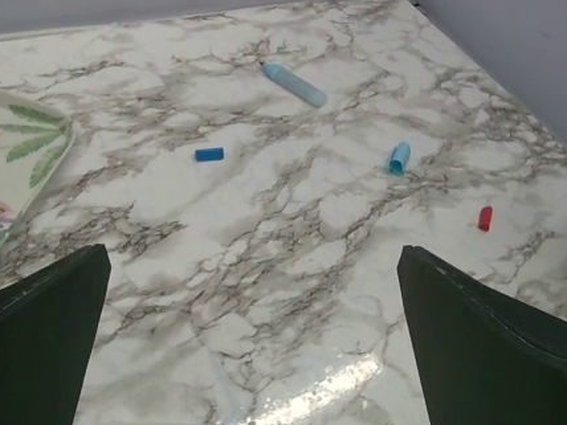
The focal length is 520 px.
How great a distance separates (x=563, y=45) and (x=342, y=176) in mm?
432

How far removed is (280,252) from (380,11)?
52.9cm

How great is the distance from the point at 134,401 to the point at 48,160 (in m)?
0.257

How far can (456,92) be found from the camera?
75.7 centimetres

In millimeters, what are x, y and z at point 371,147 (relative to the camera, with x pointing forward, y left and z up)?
(642, -109, 81)

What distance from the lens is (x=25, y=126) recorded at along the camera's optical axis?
534mm

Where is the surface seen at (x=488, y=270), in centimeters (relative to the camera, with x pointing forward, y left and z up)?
(56.5, -22.1, -6.3)

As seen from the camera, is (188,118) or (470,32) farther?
(470,32)

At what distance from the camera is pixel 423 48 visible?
2.655 feet

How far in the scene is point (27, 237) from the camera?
0.464m

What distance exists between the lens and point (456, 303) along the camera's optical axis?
0.346 feet

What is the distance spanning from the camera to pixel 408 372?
47.1 centimetres

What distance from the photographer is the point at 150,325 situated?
44.2 cm

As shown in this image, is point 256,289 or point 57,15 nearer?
point 256,289

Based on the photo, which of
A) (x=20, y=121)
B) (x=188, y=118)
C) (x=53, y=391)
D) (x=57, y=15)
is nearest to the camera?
(x=53, y=391)

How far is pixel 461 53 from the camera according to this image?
2.712 feet

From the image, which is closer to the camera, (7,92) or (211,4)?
(7,92)

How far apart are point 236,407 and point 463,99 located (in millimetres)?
548

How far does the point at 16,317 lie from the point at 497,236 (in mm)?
581

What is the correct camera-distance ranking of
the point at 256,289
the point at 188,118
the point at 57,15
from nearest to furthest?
1. the point at 256,289
2. the point at 188,118
3. the point at 57,15

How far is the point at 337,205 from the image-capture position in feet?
1.875

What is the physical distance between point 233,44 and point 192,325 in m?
0.417

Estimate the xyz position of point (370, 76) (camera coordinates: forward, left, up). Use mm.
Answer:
(732, -123, 194)
